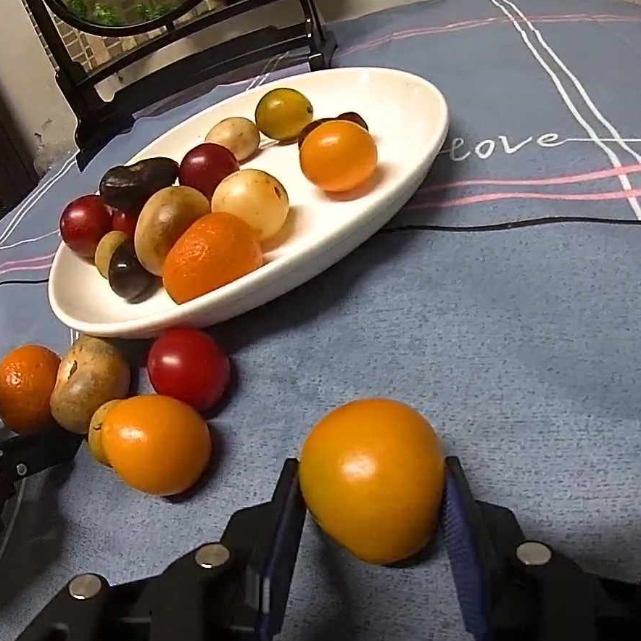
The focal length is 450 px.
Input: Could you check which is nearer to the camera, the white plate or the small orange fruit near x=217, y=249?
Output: small orange fruit
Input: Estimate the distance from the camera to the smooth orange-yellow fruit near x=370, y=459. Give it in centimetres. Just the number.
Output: 9.8
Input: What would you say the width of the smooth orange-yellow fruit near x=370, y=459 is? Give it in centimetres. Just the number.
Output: 3.5
